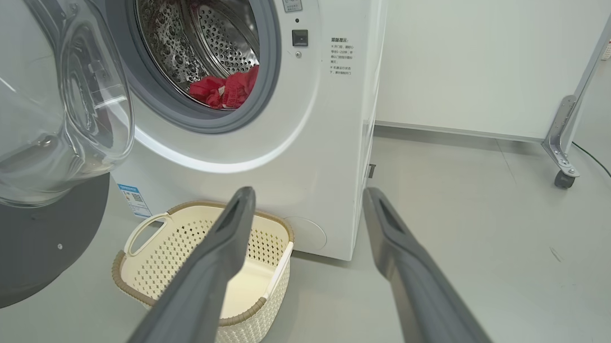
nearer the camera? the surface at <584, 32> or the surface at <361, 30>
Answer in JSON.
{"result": "surface at <361, 30>"}

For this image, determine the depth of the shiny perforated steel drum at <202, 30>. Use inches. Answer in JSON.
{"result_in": 30.9}

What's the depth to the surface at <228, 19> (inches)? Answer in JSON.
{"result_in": 29.9}

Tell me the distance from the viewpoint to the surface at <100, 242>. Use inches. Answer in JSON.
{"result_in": 26.1}

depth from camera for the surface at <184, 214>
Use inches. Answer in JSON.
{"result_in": 22.2}

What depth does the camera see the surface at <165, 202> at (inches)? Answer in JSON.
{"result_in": 24.3}

